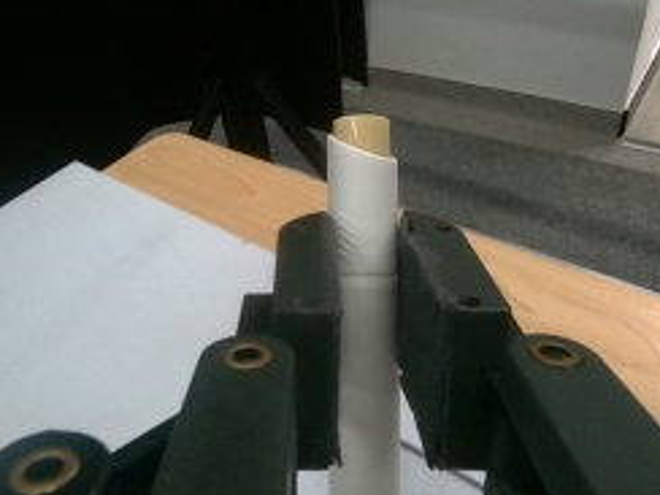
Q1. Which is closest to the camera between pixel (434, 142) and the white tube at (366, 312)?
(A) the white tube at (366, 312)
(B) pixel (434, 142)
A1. (A)

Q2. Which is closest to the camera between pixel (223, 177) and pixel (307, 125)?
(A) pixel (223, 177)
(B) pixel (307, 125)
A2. (A)

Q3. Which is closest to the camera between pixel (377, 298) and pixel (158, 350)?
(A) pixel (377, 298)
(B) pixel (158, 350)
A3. (A)

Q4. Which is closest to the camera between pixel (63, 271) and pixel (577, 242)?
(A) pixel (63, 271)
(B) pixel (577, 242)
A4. (A)

